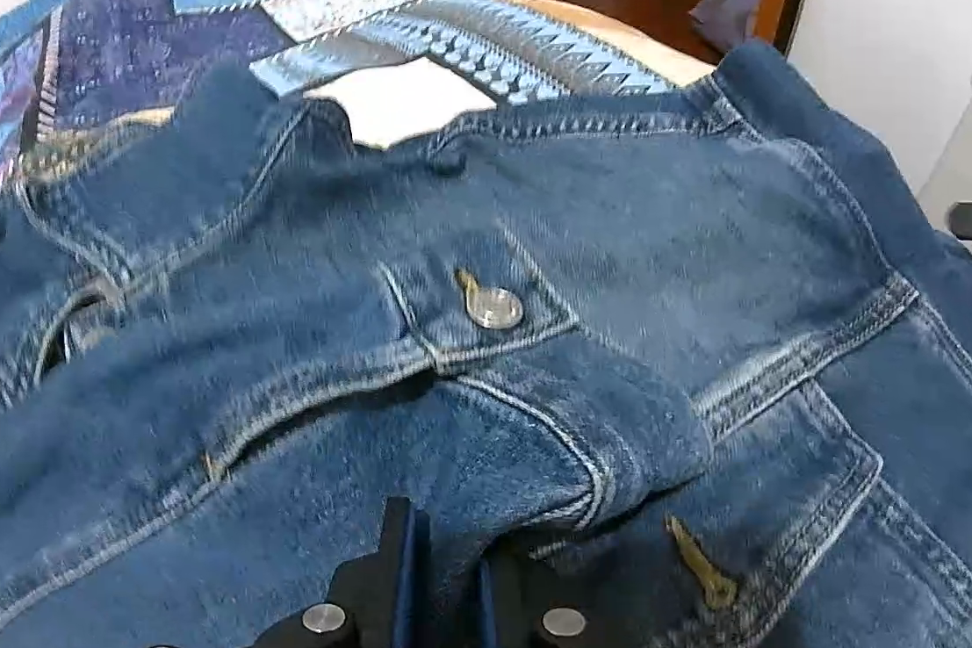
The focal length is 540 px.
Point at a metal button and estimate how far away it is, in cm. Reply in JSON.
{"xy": [497, 308], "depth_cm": 15.8}
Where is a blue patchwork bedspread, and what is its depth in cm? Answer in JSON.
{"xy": [144, 36], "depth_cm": 34.0}
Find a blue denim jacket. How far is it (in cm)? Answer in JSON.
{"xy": [539, 343], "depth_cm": 15.1}
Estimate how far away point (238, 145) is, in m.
0.186
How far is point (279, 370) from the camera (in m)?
0.144
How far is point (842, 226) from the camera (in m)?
0.151
